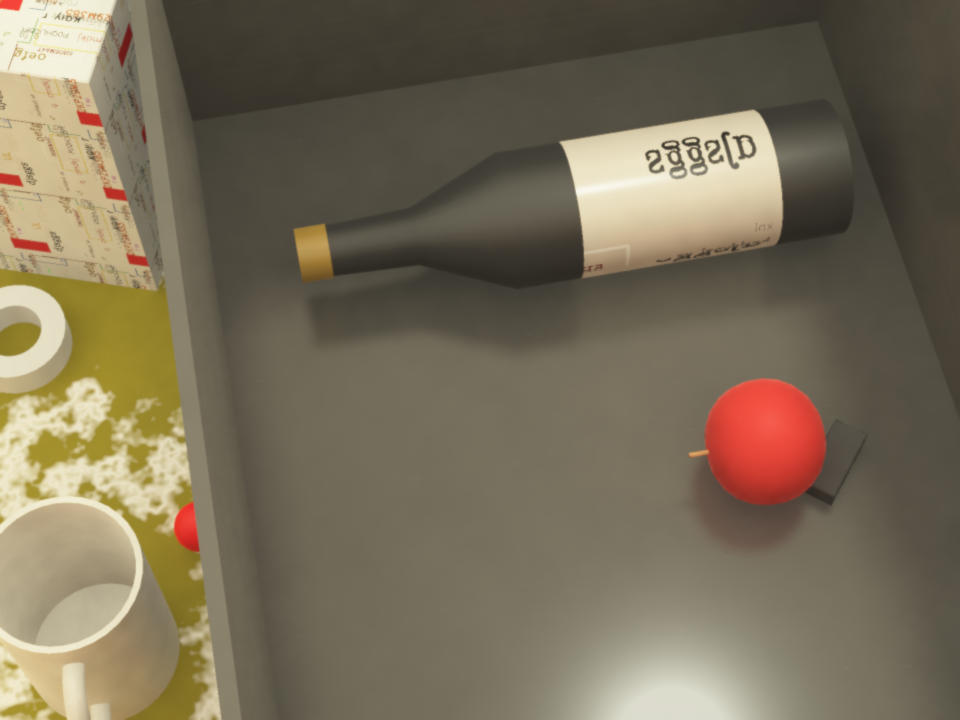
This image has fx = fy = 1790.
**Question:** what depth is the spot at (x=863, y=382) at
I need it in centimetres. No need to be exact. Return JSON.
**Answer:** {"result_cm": 98}

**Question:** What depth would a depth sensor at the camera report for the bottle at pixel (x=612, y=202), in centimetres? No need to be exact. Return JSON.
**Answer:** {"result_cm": 95}

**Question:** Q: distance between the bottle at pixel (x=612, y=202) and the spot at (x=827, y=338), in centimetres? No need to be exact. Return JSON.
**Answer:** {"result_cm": 15}

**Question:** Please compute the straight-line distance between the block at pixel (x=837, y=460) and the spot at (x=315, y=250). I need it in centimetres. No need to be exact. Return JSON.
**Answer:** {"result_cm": 30}

